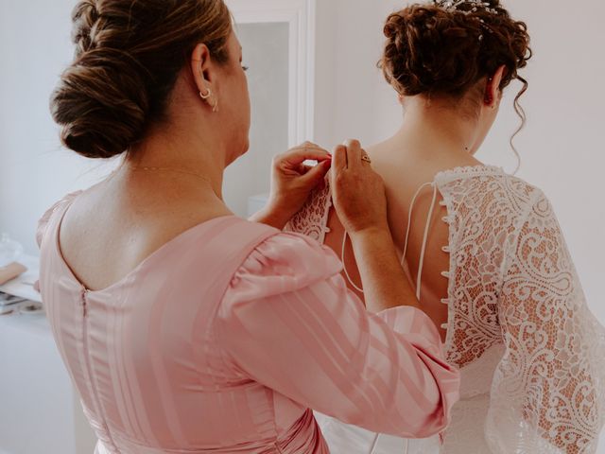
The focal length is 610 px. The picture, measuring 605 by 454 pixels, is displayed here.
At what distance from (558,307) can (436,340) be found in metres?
0.22

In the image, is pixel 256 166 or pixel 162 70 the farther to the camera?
pixel 256 166

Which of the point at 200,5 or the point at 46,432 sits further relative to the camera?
the point at 46,432

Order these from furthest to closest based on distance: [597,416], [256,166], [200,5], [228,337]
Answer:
[256,166], [597,416], [200,5], [228,337]

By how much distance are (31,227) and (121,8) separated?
94.2 inches

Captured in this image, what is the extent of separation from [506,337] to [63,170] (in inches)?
89.2

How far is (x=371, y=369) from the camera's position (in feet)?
2.29

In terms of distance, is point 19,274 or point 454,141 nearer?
point 454,141

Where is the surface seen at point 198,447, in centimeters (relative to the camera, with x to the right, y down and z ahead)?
(-13, 27, 74)

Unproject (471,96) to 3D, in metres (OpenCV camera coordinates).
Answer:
(0.29, -0.23, 1.06)

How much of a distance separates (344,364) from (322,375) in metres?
0.03

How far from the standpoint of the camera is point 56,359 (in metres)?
2.22

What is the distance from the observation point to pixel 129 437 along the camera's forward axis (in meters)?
0.79

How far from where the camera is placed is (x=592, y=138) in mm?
1832

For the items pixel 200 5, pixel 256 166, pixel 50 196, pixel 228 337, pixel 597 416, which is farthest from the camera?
pixel 50 196

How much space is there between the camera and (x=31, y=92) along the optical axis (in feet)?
8.87

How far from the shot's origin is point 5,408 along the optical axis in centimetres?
246

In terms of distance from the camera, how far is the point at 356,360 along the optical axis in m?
0.69

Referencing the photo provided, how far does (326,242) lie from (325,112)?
114 centimetres

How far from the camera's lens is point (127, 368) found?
2.29ft

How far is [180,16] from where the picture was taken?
74 centimetres

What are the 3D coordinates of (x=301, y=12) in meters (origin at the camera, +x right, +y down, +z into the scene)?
(0.00, -0.70, 2.01)

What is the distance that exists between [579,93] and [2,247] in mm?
2256
